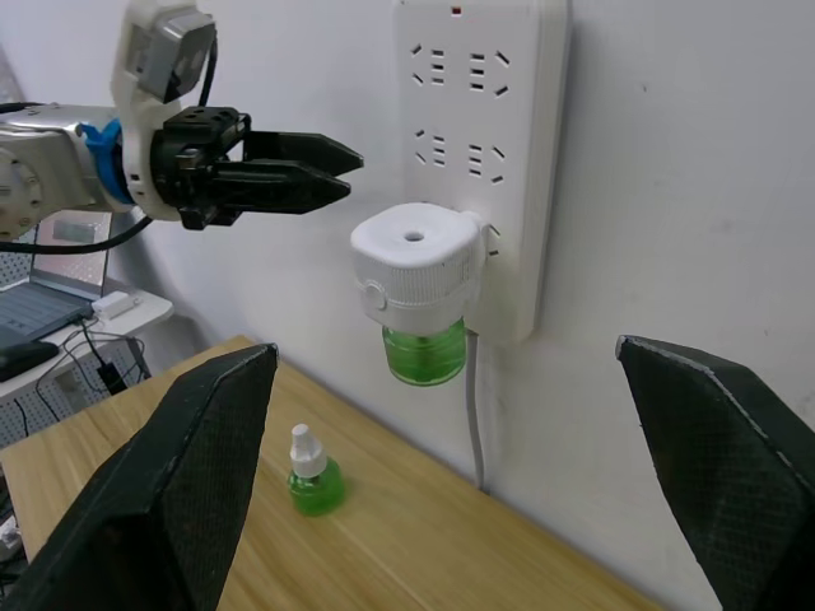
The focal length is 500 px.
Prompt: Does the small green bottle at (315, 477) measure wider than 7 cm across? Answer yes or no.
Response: No.

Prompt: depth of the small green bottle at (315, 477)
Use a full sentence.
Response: The distance between the camera and the small green bottle at (315, 477) comes out to 38.2 cm.

